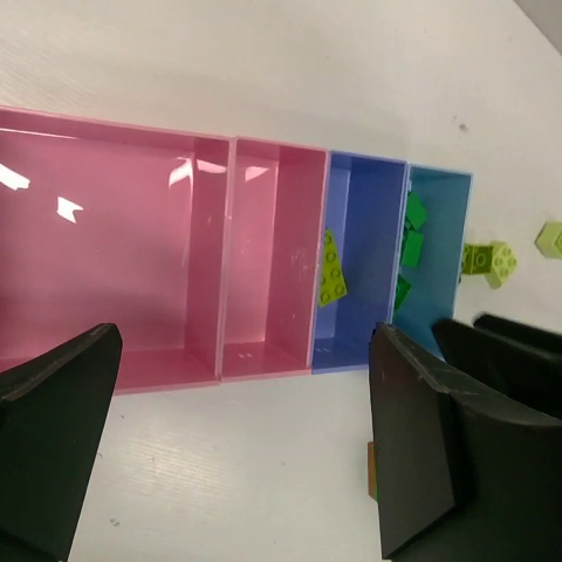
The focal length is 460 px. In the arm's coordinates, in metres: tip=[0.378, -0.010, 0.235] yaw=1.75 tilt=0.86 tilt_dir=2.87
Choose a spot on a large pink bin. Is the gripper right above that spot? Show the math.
Large pink bin: at (94, 258)
Spot straight below the gripper: (107, 272)
Error right in the picture ≈ -0.009 m
Error up in the picture ≈ 0.011 m
Picture right, in the arm's axes = (cos(yaw), sin(yaw)) = (cos(1.75), sin(1.75)) = (-0.178, 0.984)
Picture up, in the arm's axes = (-sin(yaw), cos(yaw)) = (-0.984, -0.178)
Move = error right * picture right + error up * picture up = -0.009 * (-0.178, 0.984) + 0.011 * (-0.984, -0.178) = (-0.009, -0.011) m
Goal = tip + move = (0.378, -0.010) + (-0.009, -0.011) = (0.369, -0.021) m
Length of the move = sqrt((-0.009)^2 + (-0.011)^2) = 0.014 m
Lined up (within 0.02 m)? 0.014 < 0.02, so yes
